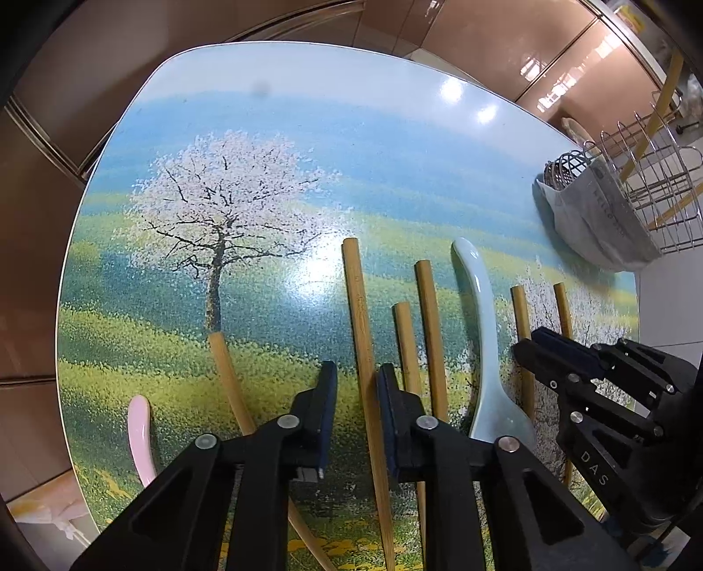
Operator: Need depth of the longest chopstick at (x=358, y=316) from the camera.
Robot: 5 in
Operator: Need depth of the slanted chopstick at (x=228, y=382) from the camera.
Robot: 5 in
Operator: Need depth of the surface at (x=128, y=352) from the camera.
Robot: 4 in
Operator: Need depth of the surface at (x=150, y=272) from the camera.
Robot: 4 in
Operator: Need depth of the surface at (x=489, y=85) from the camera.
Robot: 29 in
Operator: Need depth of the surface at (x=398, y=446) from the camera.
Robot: 3 in
